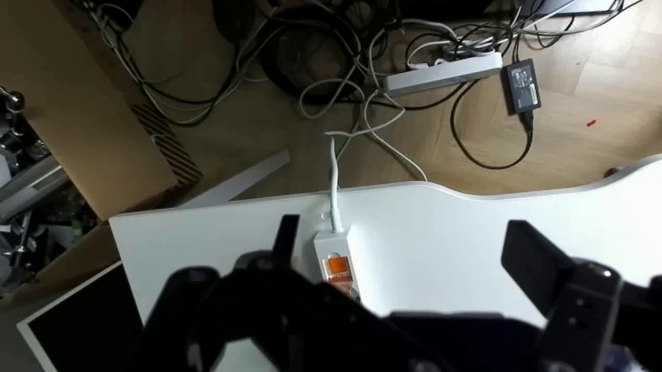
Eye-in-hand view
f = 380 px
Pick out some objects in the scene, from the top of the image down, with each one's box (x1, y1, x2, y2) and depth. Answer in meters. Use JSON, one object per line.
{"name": "cardboard box", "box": [0, 0, 186, 311], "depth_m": 0.952}
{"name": "white cable", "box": [406, 36, 494, 69], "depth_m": 1.011}
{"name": "white power strip", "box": [384, 52, 503, 97], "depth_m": 1.021}
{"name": "black power adapter", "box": [505, 58, 541, 114], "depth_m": 1.029}
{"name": "black cable", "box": [450, 80, 533, 170], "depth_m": 1.059}
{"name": "white cable", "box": [330, 136, 344, 233], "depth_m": 0.476}

